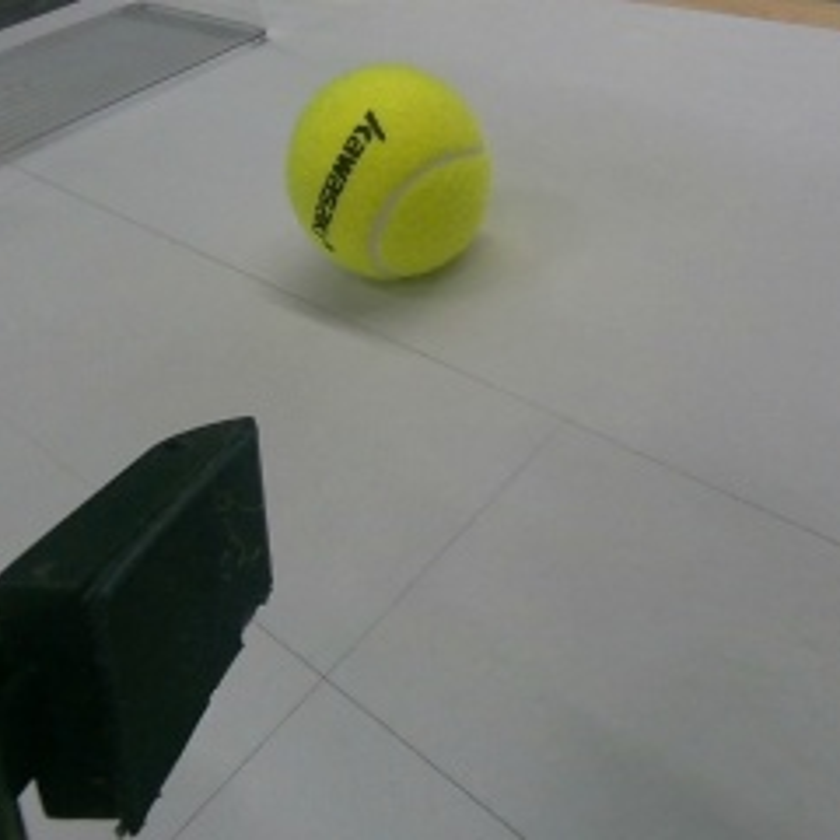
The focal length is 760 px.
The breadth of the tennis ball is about 0.06 meters.
